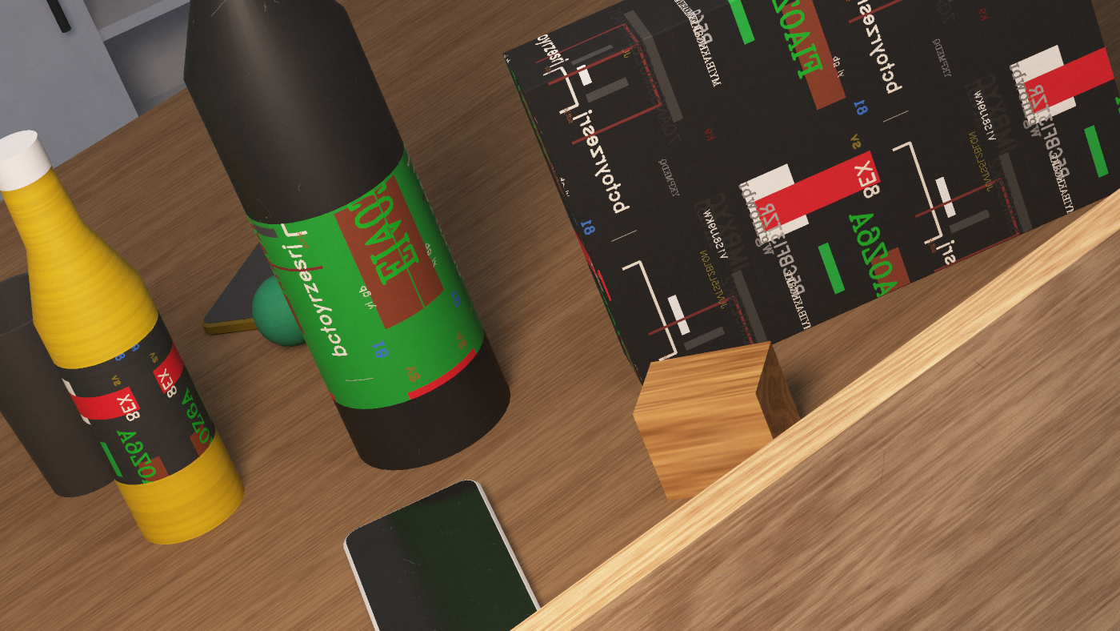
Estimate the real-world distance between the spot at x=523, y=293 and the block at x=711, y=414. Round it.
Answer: 1 foot.
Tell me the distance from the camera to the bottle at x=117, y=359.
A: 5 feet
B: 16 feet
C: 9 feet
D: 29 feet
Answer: A
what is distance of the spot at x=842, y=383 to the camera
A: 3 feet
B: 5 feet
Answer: B
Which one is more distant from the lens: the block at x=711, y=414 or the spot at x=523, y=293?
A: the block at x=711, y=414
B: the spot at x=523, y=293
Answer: B
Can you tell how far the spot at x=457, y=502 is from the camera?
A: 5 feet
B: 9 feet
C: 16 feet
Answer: A
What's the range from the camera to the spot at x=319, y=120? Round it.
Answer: 5 feet.
